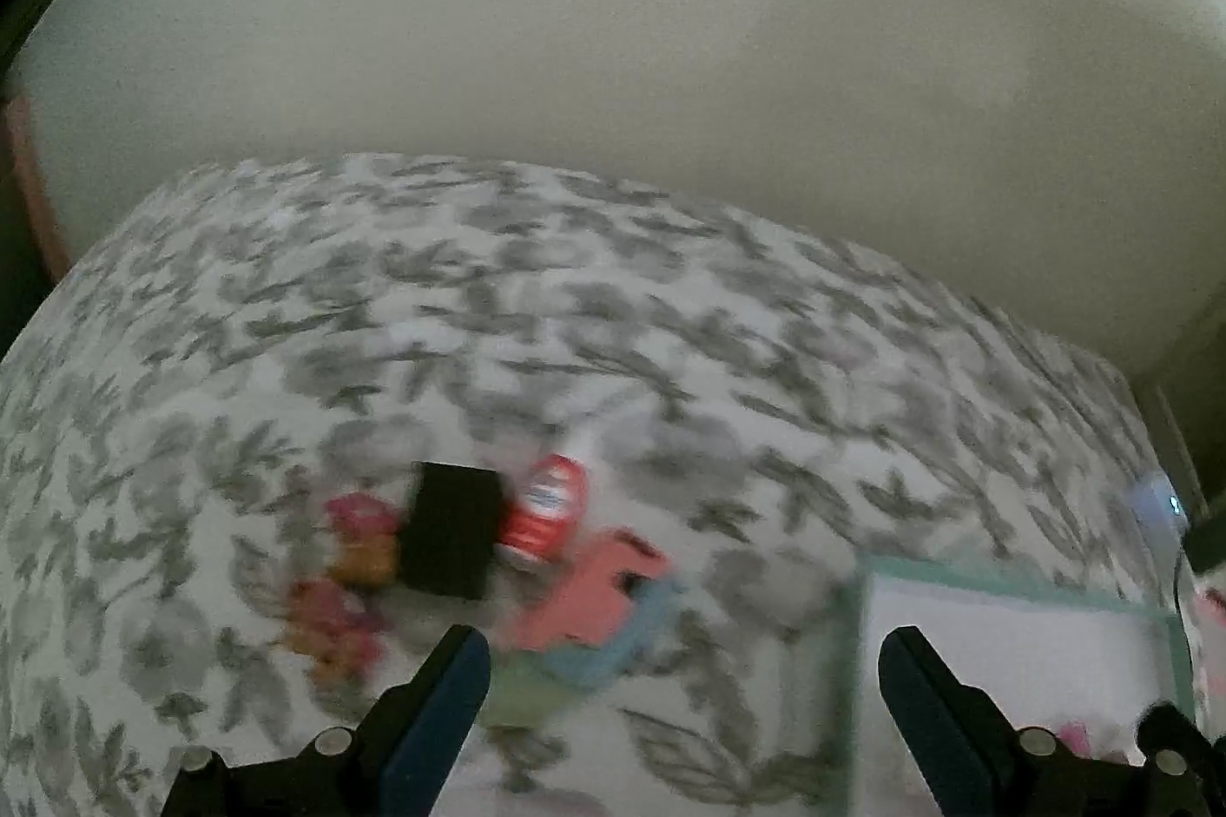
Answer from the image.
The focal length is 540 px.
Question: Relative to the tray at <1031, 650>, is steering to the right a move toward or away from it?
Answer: toward

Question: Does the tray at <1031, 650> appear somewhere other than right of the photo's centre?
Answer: no

